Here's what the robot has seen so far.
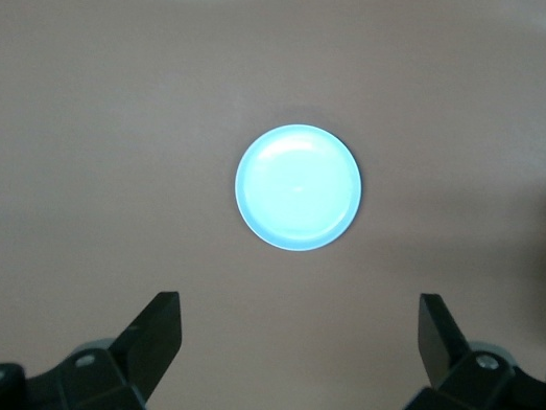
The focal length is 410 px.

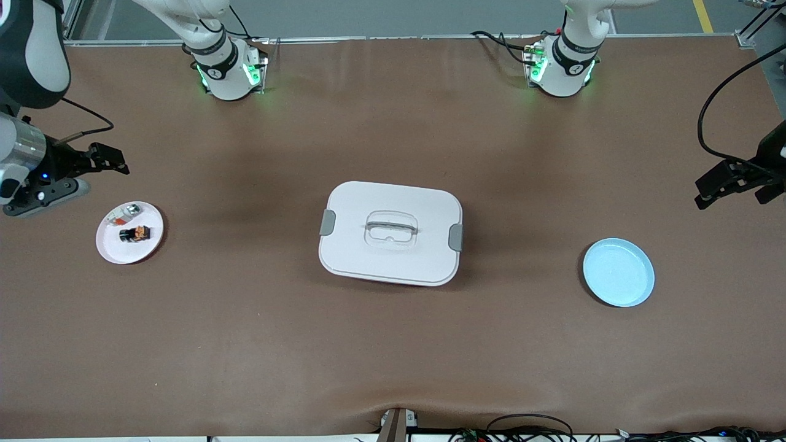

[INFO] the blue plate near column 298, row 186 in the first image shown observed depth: 609 millimeters
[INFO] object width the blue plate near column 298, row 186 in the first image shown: 188 millimeters
